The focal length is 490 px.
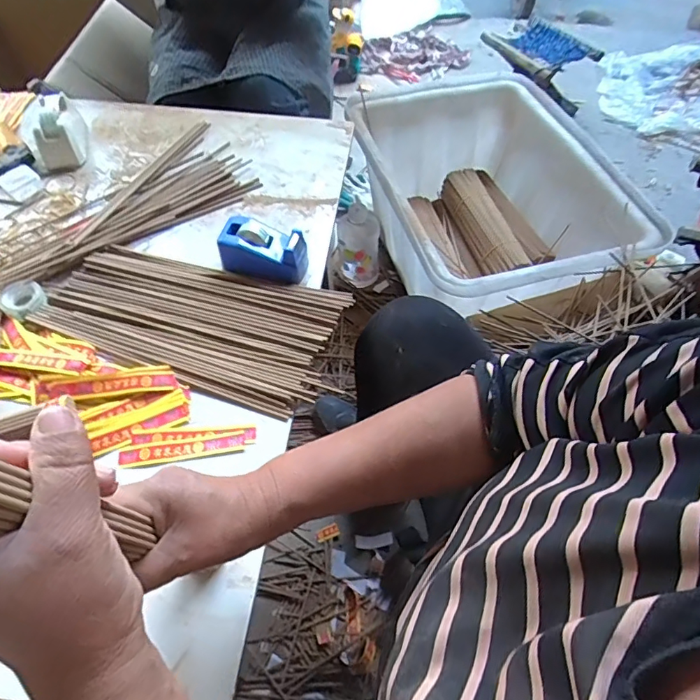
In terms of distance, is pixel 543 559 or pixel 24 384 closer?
pixel 543 559

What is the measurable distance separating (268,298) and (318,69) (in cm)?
62.5

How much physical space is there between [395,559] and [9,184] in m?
0.81

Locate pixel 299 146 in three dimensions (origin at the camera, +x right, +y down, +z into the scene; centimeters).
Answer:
(-7.6, -30.5, 72.7)

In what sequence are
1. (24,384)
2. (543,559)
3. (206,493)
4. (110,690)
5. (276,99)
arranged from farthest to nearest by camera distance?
(276,99) > (24,384) > (206,493) > (543,559) > (110,690)

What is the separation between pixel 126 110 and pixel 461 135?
2.318 feet

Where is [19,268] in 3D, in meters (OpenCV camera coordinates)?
(-0.389, -0.096, 0.571)

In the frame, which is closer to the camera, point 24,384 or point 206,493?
point 206,493

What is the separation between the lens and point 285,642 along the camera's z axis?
0.75m

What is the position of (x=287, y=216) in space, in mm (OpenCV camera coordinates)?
(-84, -180, 655)

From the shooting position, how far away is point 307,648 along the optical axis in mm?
744

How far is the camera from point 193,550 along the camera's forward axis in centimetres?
28.3

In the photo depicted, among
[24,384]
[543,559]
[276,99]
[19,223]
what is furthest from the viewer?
[276,99]

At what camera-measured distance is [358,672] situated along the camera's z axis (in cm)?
71.3

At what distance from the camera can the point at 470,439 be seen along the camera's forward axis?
0.34 metres

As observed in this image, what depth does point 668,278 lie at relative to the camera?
85.6 cm

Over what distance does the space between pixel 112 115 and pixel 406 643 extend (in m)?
0.86

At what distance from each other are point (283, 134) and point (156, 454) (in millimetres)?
534

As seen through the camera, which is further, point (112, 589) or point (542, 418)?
point (542, 418)

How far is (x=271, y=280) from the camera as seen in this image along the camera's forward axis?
0.57 meters

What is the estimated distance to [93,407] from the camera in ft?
1.60

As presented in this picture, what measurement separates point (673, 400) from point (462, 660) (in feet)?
0.53

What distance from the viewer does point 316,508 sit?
0.32 m
